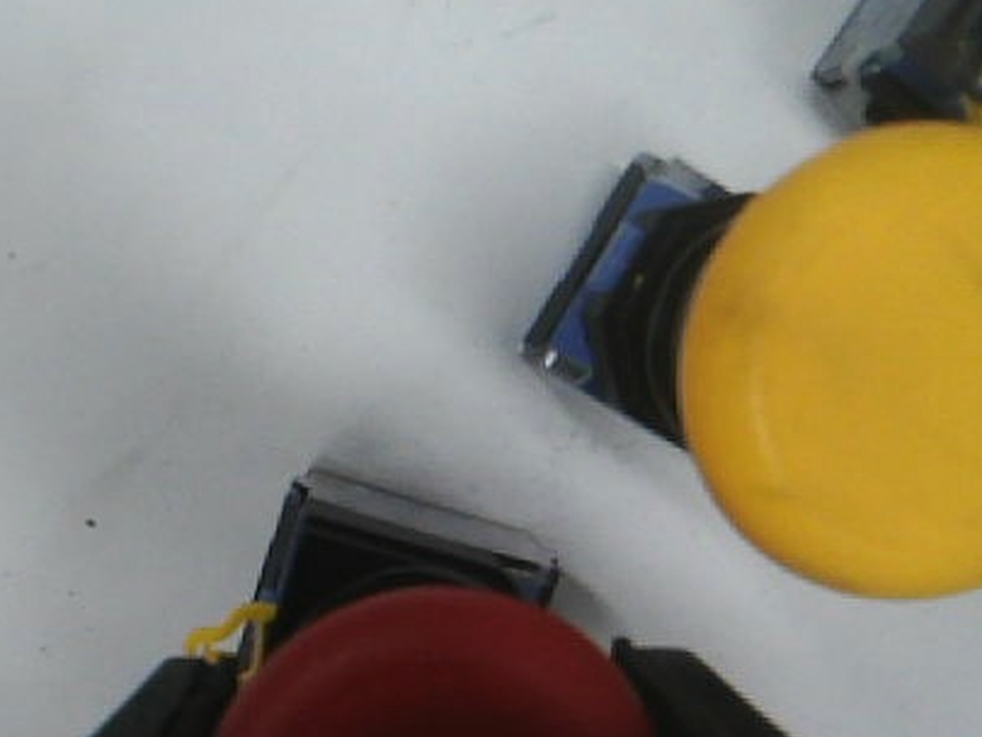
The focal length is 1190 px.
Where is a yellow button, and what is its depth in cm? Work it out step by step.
Location: (917, 347)
Edge pixels: (916, 124), (916, 595)
Size in pixels = 595 − 124 = 471 px
Actual size ≈ 3.8 cm
Depth = focal length × actual size / size in pixels = 1190 × 3.8 / 471 = 9.6 cm
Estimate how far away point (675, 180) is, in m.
0.148
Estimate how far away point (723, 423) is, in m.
0.095
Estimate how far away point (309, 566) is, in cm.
14.3
